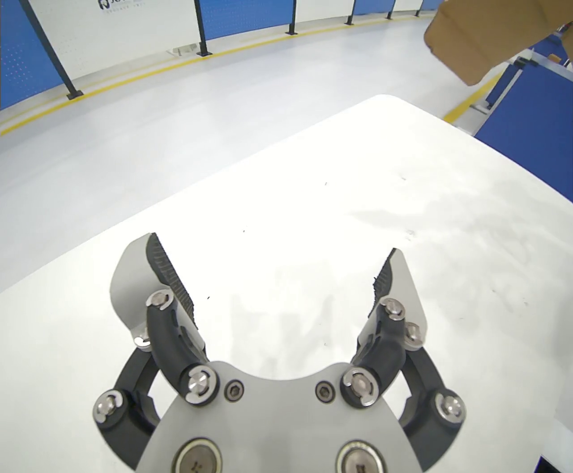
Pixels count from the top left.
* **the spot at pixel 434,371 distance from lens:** 7.7 centimetres
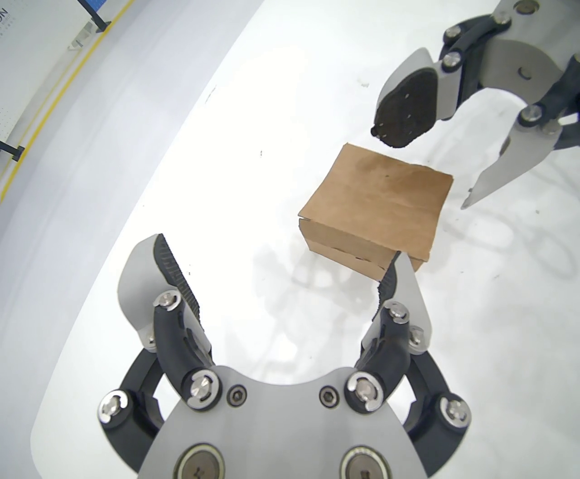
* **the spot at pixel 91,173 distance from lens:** 133.7 centimetres
